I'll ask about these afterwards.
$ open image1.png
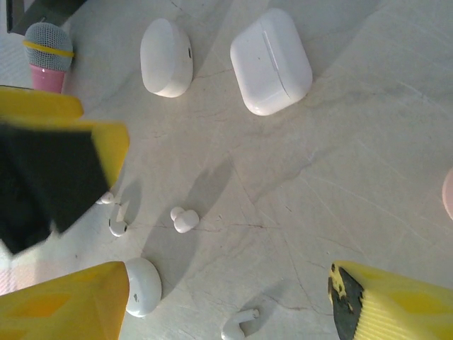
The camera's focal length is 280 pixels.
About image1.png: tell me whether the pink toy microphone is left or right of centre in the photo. left
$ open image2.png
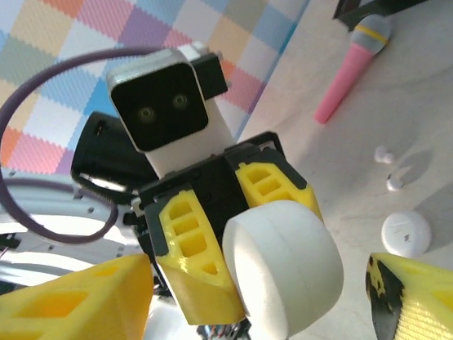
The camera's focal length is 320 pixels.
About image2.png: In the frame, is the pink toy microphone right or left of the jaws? right
